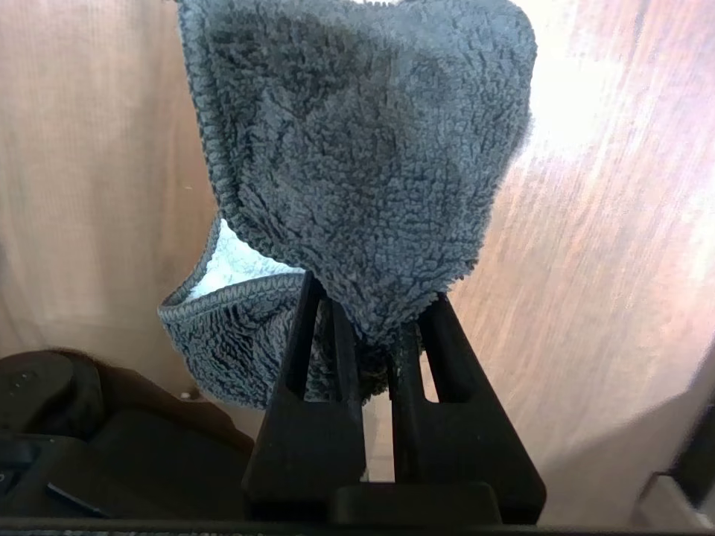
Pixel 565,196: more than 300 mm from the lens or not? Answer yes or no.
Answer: yes
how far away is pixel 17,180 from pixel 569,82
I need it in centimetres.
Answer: Best guess: 48.8 cm.
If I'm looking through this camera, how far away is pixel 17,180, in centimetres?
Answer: I'd estimate 41.6 cm.
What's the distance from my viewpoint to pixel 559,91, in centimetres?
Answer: The camera is 40.4 cm from pixel 559,91.
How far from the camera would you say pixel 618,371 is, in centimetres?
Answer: It's about 50.9 cm away.
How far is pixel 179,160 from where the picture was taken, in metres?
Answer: 0.412 m or so.
